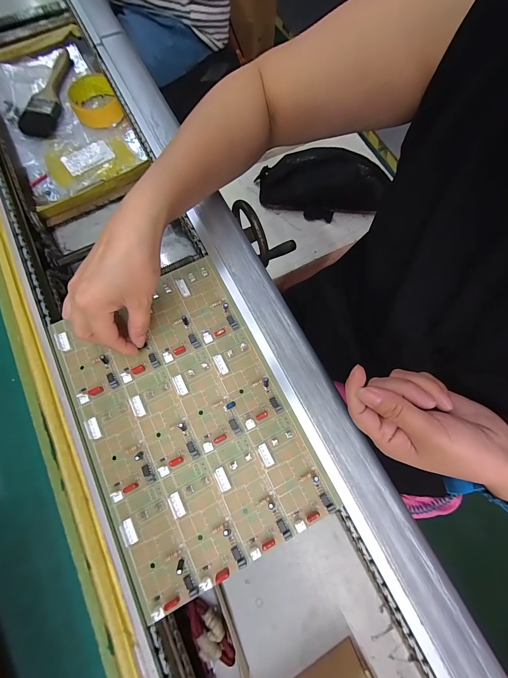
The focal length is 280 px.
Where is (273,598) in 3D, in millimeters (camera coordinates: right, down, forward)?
(23, 298, 318)

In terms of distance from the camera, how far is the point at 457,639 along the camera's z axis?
0.218m

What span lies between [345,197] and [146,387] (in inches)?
21.92

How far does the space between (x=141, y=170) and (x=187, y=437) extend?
1.392ft

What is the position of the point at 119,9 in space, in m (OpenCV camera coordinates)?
(-0.304, -0.744, 0.626)

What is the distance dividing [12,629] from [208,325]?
0.292m

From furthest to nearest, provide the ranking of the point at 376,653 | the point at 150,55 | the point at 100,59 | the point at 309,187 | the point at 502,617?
the point at 502,617 > the point at 150,55 > the point at 309,187 > the point at 100,59 > the point at 376,653

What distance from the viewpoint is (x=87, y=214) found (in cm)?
45.1

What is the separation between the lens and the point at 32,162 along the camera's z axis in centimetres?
44.7

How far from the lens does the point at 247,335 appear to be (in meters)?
0.297

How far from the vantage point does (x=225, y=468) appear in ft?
0.849

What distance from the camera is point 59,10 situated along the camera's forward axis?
1.722 feet

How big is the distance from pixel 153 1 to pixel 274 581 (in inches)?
42.54

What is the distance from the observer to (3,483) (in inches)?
9.67

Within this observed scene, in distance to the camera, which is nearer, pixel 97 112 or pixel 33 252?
pixel 33 252

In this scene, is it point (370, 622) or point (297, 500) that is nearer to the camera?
point (297, 500)

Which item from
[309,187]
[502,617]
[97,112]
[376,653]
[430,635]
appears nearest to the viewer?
[430,635]

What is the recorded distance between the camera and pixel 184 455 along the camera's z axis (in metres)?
0.262

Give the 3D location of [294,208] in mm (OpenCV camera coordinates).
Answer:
(89, -287, 610)

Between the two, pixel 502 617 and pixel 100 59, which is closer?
pixel 100 59

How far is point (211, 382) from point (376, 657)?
0.355 meters

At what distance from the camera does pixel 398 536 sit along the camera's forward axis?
0.236 m

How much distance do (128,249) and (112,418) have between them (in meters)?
0.163
